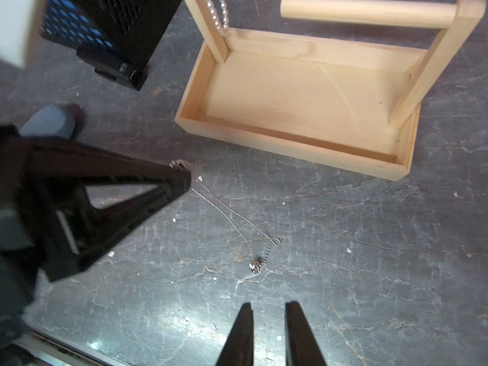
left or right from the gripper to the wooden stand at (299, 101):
Right.
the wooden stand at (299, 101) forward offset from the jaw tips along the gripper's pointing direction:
28.6 centimeters.
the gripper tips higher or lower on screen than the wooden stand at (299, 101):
Lower.
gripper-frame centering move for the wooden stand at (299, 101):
Right: 4.1 centimeters; up: 3.9 centimeters.
